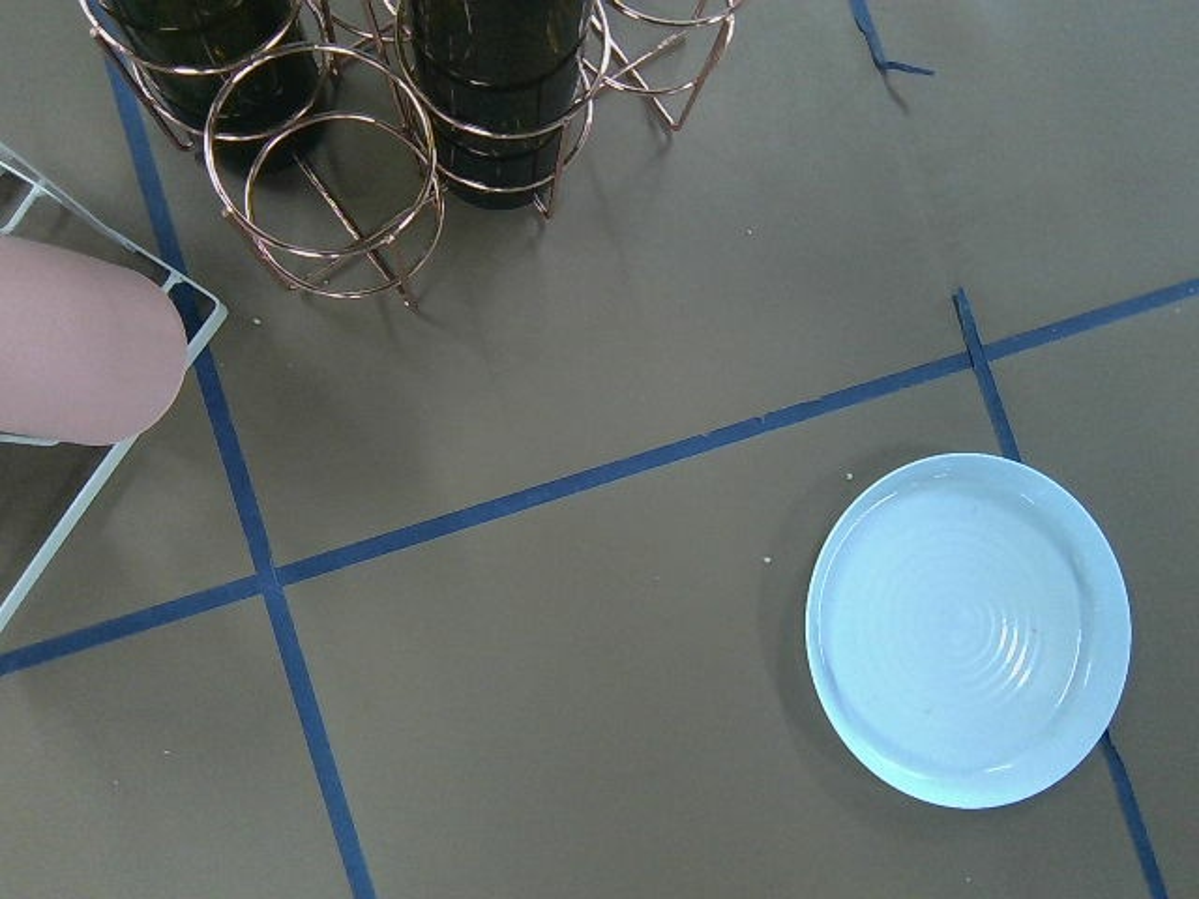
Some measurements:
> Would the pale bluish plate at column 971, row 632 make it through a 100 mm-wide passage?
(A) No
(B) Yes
(A)
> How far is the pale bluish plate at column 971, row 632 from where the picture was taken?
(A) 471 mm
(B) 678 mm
(A)
